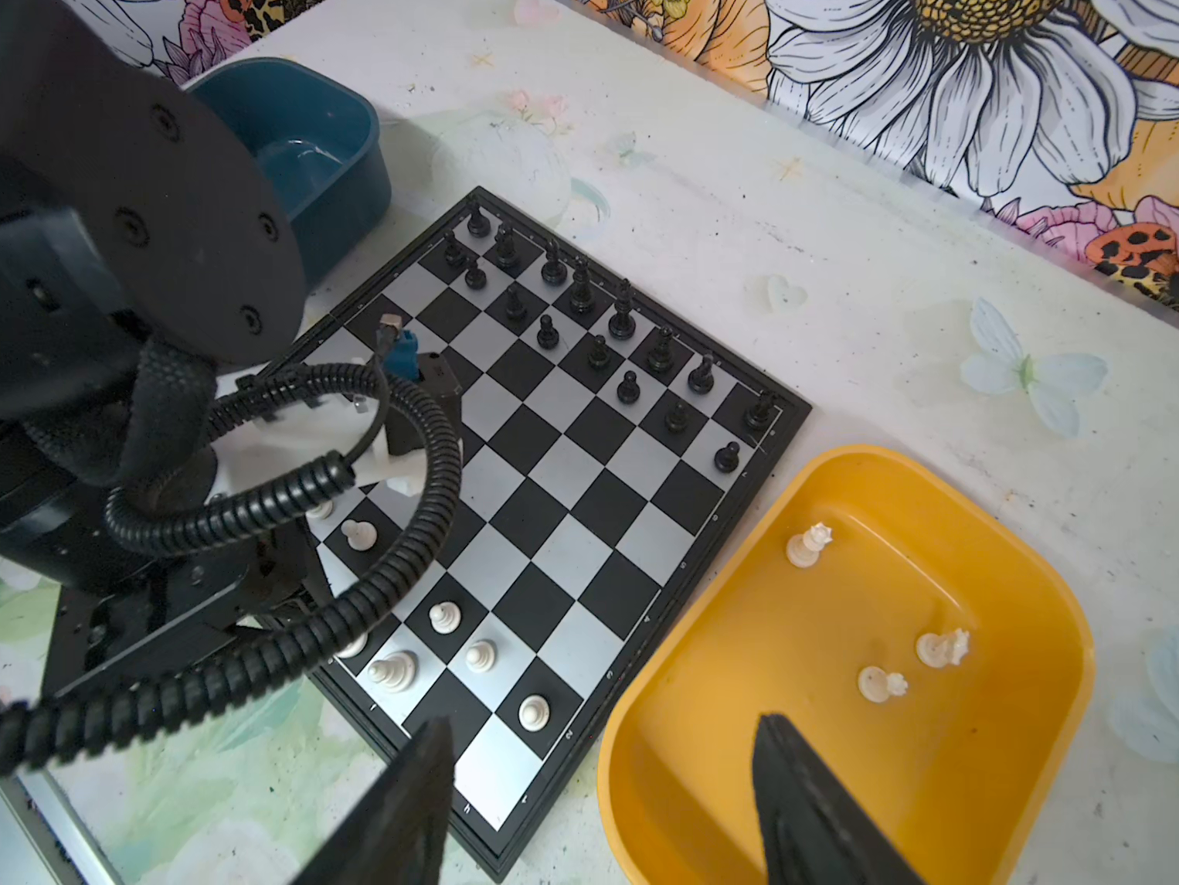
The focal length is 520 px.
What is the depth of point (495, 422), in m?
0.350
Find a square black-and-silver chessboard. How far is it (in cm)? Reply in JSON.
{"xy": [600, 506], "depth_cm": 32.8}
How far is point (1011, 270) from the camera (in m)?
0.436
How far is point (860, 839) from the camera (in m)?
0.065
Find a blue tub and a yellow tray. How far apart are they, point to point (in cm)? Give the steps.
Blue tub: at (307, 129), depth ≈ 46.1 cm
Yellow tray: at (946, 760), depth ≈ 28.5 cm
Difference in the image plane ≈ 62.2 cm
Depth difference = 46.1 - 28.5 = 17.6 cm
Distance = sqrt(difference in the image plane^2 + depth difference^2) = sqrt(62.2^2 + 17.6^2) = 64.6 cm
